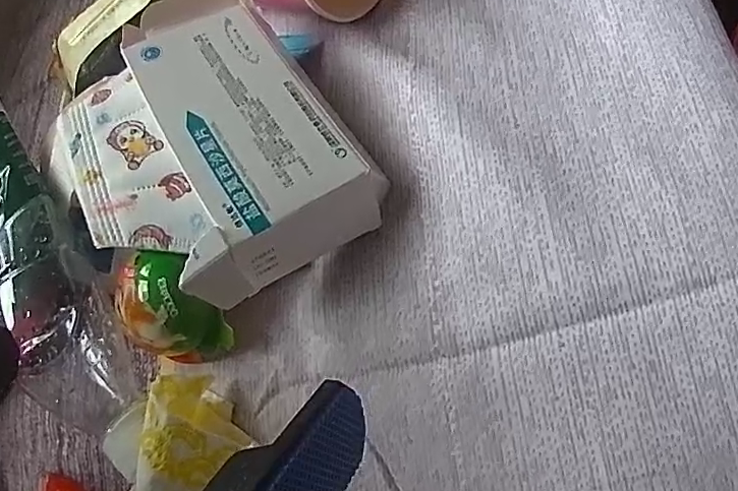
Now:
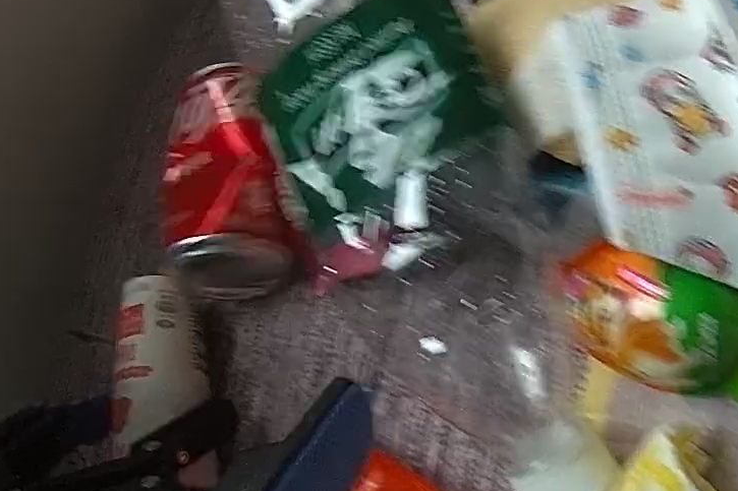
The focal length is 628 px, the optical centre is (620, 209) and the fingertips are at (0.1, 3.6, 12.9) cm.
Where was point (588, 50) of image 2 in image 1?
[75, 127]
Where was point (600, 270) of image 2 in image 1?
[118, 277]
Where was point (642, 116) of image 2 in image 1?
[105, 157]
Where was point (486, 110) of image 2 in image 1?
[28, 188]
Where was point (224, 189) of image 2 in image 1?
out of view
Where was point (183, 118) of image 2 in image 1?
out of view
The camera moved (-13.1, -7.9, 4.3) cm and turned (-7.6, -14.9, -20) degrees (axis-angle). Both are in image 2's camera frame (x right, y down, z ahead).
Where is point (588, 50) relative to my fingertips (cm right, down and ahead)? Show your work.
Same point in image 1: (75, 127)
Lens distortion: too large to triangulate
Depth ≈ 17.4 cm
Right of the camera = (x − centre x) × depth ÷ focal length = (588 − 620) × 17.4 ÷ 628 = -0.9 cm
Down from the camera = (y − centre y) × depth ÷ focal length = (50 − 209) × 17.4 ÷ 628 = -4.4 cm
Offset = (right, down, depth) − fingertips = (-0.9, -4.4, 17.4) − (0.1, 3.6, 12.9) = (-1.0, -8.0, 4.5) cm
Between the fingers? no
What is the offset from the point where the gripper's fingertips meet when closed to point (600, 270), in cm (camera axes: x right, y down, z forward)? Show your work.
Same point in image 1: (118, 277)
Lens distortion: too large to triangulate
Depth ≈ 18.9 cm
Right of the camera = (x − centre x) × depth ÷ focal length = (600 − 620) × 18.9 ÷ 628 = -0.6 cm
Down from the camera = (y − centre y) × depth ÷ focal length = (270 − 209) × 18.9 ÷ 628 = 1.8 cm
Offset = (right, down, depth) − fingertips = (-0.6, 1.8, 18.9) − (0.1, 3.6, 12.9) = (-0.7, -1.8, 6.0) cm
Between the fingers? no
